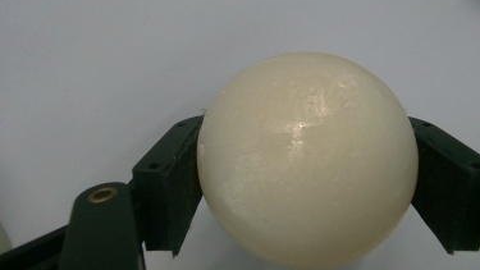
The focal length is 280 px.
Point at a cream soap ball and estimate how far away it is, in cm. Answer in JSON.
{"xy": [307, 155], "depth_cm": 6.7}
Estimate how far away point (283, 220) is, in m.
0.065
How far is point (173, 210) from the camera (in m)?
0.069
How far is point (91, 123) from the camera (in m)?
0.157
